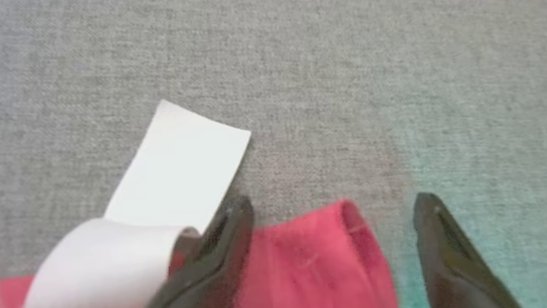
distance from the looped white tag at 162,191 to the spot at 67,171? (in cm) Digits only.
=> 2.4
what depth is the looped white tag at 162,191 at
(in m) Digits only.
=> 0.105
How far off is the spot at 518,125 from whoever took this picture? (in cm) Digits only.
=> 12.0
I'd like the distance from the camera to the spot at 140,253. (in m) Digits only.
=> 0.089
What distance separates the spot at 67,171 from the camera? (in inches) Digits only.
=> 4.2
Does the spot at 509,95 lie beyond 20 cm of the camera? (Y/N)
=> N.
